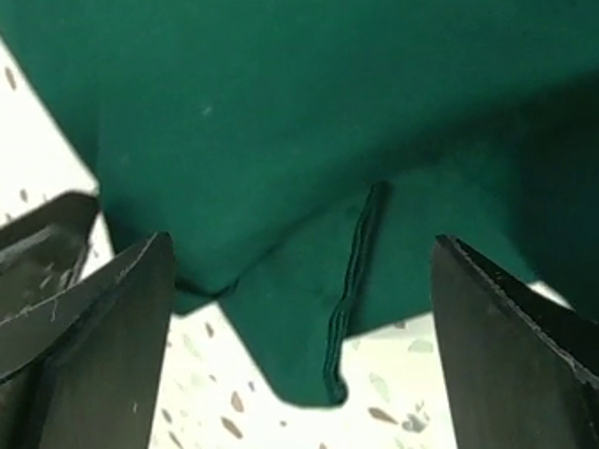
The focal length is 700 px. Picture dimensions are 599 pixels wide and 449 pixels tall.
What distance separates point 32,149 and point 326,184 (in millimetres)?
353

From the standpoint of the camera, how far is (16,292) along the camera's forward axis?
8.21 inches

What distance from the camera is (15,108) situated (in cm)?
46.7

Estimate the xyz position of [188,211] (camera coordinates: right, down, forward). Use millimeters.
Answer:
(-34, -4, 214)

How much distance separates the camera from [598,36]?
0.110 m

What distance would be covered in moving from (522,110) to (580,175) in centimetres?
1.8

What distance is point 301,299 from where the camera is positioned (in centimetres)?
23.0

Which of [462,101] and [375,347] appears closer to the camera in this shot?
[462,101]

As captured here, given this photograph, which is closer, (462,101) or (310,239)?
(462,101)

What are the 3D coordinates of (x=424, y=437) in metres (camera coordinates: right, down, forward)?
(0.056, 0.095, 0.319)

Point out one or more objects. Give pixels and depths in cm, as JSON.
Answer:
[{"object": "pack", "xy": [331, 320], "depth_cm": 21.7}]

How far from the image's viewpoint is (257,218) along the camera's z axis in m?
0.204

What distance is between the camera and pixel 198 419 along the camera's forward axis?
1.648 feet

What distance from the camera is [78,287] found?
11.4 cm

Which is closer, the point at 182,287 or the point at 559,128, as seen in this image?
the point at 559,128

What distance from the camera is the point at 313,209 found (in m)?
0.201

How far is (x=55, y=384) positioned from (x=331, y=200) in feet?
0.406

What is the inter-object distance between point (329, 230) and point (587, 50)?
0.109 meters
